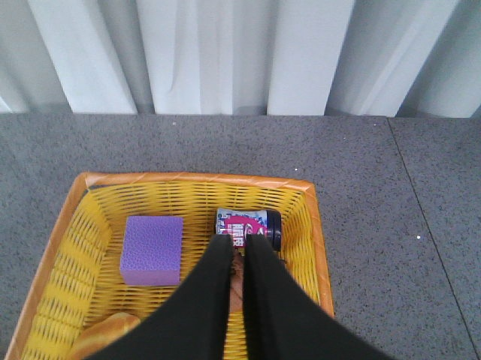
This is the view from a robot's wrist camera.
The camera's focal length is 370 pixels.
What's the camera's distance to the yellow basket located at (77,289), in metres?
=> 0.399 metres
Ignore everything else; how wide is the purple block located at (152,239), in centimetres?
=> 5.9 centimetres
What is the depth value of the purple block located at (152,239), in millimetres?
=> 394 millimetres
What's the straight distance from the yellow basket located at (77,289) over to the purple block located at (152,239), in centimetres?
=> 9.7 centimetres
